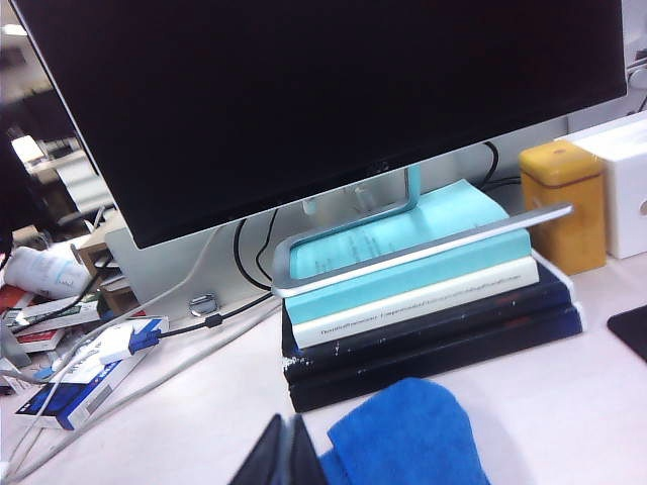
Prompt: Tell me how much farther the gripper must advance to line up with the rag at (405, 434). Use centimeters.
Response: approximately 17.2 centimeters

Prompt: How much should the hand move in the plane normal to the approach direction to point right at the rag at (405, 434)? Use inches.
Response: 2.6 inches right / 9.5 inches down

